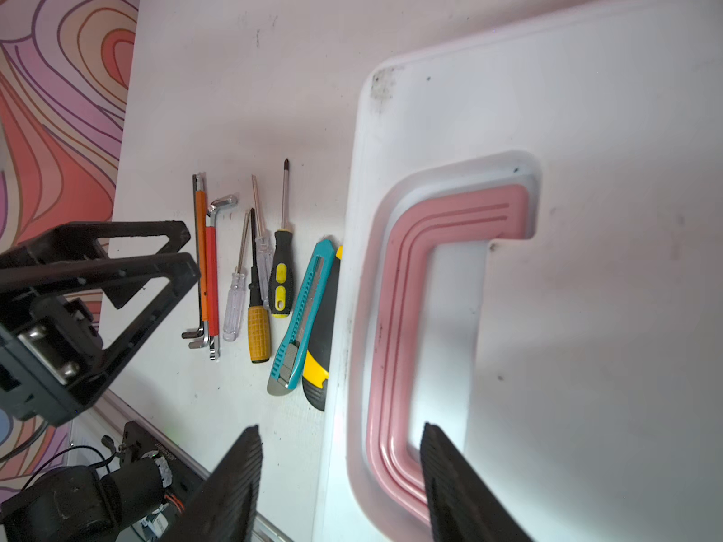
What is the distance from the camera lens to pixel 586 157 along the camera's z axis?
0.103 metres

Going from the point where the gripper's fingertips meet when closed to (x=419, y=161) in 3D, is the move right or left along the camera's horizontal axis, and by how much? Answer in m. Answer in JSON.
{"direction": "right", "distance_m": 0.033}

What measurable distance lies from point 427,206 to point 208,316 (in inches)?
12.92

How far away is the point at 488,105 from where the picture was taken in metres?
0.119

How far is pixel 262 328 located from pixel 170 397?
21.2cm

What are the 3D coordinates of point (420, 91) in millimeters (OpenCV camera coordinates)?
(25, -73, 134)

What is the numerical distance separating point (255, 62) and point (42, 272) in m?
0.332

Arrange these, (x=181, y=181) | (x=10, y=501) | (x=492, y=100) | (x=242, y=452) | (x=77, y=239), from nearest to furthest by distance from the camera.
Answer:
(x=242, y=452), (x=492, y=100), (x=77, y=239), (x=10, y=501), (x=181, y=181)

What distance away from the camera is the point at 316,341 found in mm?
280

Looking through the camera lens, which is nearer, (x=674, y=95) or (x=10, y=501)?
(x=674, y=95)

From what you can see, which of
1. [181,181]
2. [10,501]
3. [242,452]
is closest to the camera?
[242,452]

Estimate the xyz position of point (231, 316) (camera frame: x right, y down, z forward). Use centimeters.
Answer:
(-15.7, 5.1, 35.1)

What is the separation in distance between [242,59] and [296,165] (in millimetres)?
168

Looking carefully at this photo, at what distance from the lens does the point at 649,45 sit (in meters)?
0.099

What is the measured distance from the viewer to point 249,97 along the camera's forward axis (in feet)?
1.168

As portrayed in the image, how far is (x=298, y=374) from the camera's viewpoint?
29.2cm

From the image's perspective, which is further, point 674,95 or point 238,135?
point 238,135

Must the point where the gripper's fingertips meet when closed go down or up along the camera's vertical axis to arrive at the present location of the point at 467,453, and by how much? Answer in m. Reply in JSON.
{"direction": "down", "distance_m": 0.024}

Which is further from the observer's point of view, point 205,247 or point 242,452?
point 205,247

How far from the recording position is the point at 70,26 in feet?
1.502

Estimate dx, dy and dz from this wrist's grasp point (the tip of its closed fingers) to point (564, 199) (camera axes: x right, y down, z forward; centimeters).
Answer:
(7.5, -7.2, 1.1)

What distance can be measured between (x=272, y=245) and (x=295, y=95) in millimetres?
155

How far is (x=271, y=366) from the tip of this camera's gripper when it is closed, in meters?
0.249

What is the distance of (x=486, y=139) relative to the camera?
118 millimetres

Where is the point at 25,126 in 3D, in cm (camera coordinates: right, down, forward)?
(-52.7, -21.3, 43.0)

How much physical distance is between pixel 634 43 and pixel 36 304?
23.3 cm

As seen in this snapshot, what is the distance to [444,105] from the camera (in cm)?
12.7
